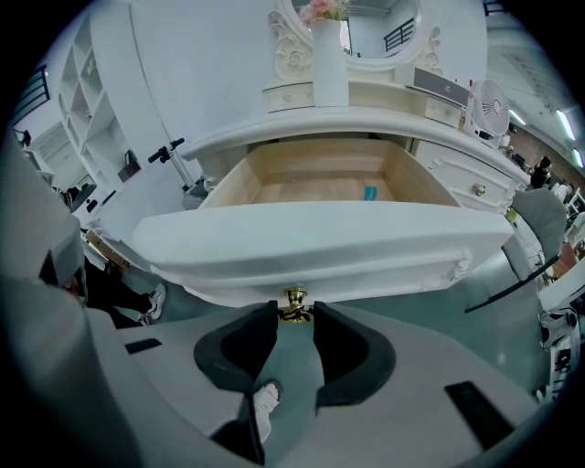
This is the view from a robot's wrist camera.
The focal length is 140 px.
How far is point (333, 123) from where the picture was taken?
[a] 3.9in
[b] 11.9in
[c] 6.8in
[c]

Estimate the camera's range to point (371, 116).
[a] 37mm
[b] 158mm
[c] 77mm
[b]

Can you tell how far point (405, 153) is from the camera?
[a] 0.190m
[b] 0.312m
[a]

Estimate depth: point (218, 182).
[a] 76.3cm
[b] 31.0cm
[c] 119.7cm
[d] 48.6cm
[b]

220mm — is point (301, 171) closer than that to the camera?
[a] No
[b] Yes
[a]

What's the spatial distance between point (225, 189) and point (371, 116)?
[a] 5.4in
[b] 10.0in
[b]

